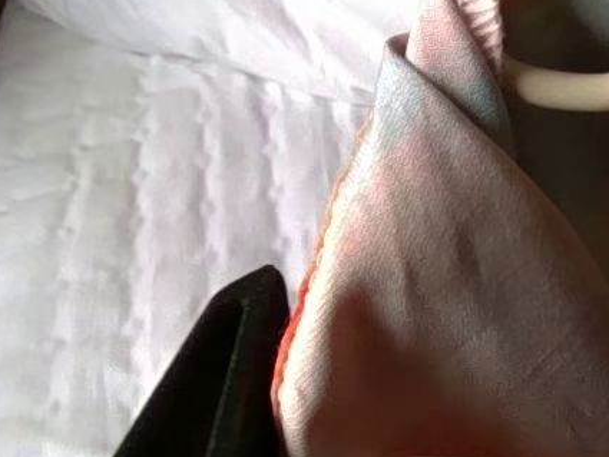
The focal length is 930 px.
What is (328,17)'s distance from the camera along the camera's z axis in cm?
88.1

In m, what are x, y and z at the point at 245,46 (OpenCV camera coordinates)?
(-0.053, -0.175, 0.941)

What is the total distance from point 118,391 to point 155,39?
429mm

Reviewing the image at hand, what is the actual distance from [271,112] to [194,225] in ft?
0.527

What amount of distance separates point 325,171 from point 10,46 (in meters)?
0.468

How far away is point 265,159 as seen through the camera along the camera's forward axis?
0.880m

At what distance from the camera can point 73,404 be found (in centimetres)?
71.2

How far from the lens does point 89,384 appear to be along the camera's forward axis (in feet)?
2.375

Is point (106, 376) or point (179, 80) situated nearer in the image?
point (106, 376)

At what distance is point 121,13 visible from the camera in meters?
1.021

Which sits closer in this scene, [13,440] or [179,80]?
[13,440]

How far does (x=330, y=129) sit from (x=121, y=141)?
21.0cm

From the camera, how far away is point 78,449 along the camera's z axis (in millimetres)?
679

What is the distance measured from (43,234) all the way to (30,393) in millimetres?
186

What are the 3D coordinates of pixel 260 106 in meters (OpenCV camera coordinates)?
(-0.040, -0.117, 0.939)

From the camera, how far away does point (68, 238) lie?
857 mm

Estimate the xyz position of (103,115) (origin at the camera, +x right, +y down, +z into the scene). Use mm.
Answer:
(-198, -111, 988)

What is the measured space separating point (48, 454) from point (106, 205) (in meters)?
0.269

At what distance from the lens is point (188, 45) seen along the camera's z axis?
0.978m

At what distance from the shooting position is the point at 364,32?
2.839 ft
